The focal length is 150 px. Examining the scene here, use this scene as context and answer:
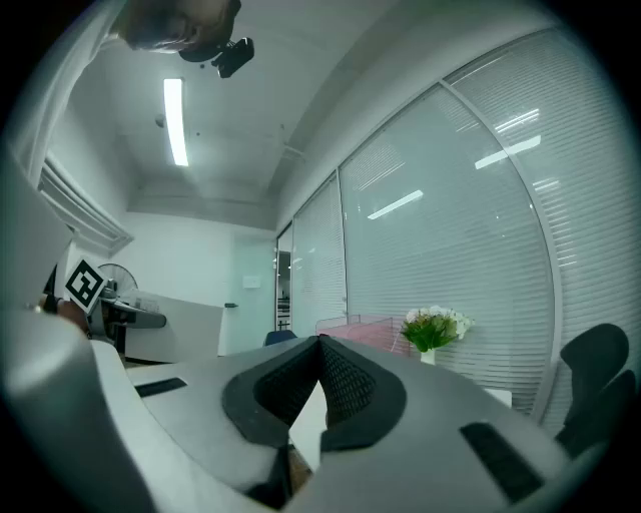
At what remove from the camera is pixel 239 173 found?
2568 mm

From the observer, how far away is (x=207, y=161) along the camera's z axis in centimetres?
216.7

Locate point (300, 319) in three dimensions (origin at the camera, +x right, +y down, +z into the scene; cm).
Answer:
(-22.5, 71.5, 165.9)

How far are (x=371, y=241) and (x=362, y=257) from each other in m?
0.12

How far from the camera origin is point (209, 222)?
2502mm

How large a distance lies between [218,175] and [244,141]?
1015mm

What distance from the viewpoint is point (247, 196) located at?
3.03 m

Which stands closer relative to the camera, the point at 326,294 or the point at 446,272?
the point at 446,272

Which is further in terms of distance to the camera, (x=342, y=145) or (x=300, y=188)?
(x=300, y=188)

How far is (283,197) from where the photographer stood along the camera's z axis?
114.50 inches

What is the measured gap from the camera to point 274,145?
2.14 meters

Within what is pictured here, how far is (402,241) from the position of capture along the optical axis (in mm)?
758

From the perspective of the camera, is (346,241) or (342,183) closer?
(346,241)

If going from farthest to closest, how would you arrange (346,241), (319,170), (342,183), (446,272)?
(319,170) → (342,183) → (346,241) → (446,272)

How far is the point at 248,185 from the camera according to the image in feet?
9.74

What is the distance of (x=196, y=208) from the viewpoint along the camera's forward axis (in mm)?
2428

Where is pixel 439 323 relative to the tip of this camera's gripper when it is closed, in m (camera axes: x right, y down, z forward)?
(0.412, 0.173, 0.308)

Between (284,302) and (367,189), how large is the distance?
2.46 meters

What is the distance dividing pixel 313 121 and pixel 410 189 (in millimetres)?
2142

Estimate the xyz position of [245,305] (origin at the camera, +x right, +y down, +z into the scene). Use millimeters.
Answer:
(-1321, 853, 2455)

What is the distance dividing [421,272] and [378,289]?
0.28m

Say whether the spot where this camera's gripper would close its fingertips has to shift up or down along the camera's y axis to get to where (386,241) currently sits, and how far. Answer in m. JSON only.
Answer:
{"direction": "up", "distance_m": 0.141}

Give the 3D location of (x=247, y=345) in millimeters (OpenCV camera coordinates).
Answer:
(-1260, 1532, 2263)

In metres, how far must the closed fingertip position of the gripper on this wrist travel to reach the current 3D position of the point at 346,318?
0.79

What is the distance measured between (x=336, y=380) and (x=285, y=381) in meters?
0.03

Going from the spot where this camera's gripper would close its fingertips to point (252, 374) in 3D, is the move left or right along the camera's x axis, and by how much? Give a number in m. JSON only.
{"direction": "left", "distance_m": 0.025}

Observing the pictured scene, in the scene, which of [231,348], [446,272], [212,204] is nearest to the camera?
[446,272]
